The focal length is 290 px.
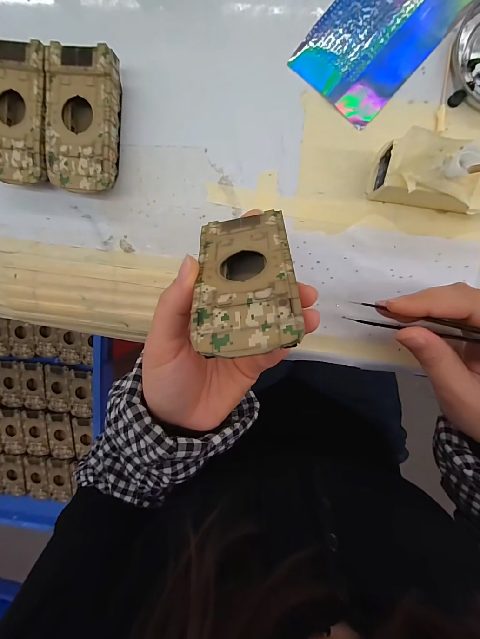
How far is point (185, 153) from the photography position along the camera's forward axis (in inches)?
9.10

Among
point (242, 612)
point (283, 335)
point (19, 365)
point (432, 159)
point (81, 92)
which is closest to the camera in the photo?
point (283, 335)

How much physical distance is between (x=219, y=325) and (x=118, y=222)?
0.562 feet

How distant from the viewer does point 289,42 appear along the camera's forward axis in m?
0.215

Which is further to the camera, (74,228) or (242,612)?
(74,228)

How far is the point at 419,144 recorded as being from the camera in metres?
0.180

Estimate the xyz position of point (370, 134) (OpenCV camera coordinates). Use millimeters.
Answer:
(97, -138, 216)

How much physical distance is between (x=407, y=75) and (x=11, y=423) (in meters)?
0.802

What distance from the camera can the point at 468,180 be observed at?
184 millimetres

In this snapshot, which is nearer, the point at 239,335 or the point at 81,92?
the point at 239,335

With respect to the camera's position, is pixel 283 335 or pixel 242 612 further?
pixel 242 612

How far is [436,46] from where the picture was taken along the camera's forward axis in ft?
0.668

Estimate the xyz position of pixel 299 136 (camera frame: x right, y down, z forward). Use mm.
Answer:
(46, -140, 221)

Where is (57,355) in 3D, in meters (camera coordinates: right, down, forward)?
(-0.357, 0.071, 0.569)

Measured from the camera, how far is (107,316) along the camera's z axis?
0.252 metres

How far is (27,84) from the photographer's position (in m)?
0.213

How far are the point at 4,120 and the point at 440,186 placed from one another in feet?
1.051

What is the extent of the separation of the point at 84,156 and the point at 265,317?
199 millimetres

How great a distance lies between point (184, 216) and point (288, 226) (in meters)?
0.085

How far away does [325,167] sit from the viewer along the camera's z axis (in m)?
0.222

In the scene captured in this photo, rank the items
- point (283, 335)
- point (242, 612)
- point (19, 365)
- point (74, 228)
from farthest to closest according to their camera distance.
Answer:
1. point (19, 365)
2. point (74, 228)
3. point (242, 612)
4. point (283, 335)

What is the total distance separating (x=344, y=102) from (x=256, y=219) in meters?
0.128

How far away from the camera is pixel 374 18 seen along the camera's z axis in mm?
204
